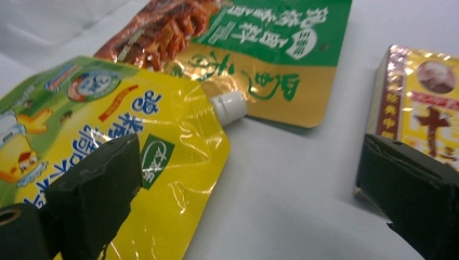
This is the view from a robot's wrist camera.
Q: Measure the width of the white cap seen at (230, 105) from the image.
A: 2.2 cm
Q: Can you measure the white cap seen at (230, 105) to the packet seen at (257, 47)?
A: 8.3 cm
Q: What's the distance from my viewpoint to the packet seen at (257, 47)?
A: 21.4 cm
